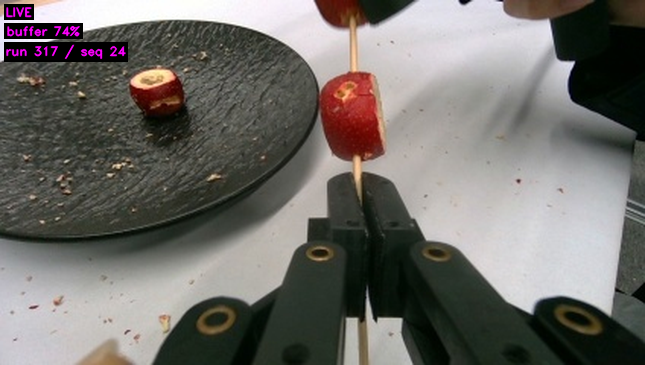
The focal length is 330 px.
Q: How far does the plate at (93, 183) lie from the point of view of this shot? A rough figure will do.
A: 161mm
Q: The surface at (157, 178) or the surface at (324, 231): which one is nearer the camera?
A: The surface at (324, 231)
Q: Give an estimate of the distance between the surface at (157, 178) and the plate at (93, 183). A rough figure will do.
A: 30mm
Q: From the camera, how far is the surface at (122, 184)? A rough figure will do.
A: 162mm
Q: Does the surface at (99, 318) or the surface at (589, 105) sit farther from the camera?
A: The surface at (589, 105)
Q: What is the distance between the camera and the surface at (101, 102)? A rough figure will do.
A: 209mm
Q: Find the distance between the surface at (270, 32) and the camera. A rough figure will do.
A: 312mm
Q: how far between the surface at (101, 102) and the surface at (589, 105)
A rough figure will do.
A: 314mm
